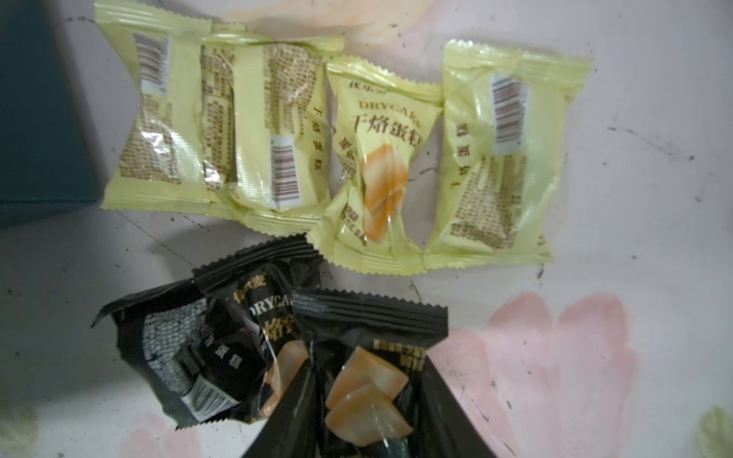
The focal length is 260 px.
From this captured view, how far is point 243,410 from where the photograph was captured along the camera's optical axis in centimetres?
11.0

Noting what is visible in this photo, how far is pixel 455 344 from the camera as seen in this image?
128 mm

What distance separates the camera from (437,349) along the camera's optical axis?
0.423 feet

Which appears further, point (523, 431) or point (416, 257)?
point (523, 431)

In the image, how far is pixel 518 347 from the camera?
0.414ft

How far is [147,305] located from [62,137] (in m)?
0.091

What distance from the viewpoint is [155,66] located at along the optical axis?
0.324 feet

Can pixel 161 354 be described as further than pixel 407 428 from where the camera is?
Yes

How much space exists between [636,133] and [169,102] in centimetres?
19.8

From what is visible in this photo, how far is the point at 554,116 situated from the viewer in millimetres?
88

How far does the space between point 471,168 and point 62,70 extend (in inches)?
8.02

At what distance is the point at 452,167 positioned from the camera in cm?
11.4

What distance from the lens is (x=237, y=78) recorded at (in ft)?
0.300

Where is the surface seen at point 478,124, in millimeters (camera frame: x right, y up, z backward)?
(47, 38, -103)

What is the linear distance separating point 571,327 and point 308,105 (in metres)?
0.156

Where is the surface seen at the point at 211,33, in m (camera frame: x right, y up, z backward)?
(-0.061, 0.073, -0.104)

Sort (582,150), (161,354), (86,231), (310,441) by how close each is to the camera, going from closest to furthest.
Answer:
(310,441)
(161,354)
(582,150)
(86,231)

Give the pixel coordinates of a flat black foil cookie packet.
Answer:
[369,357]
